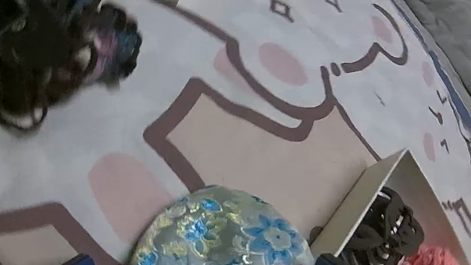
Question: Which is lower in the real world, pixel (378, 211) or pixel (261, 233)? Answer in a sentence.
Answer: It's pixel (378, 211).

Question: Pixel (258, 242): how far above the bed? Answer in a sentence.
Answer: It's 5.9 centimetres up.

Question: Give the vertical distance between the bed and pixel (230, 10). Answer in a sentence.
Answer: Its height is 0.0 centimetres.

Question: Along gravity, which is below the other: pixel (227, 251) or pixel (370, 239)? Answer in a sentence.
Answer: Pixel (370, 239) is lower.

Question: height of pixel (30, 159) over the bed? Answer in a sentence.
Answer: It's 0.0 centimetres up.

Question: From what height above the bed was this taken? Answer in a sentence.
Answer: The camera is at 18.5 centimetres.

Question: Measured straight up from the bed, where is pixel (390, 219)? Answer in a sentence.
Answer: It's 4.5 centimetres up.

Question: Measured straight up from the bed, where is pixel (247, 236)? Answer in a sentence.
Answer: Its height is 5.7 centimetres.

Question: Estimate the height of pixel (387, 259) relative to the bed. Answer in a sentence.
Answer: Its height is 3.9 centimetres.

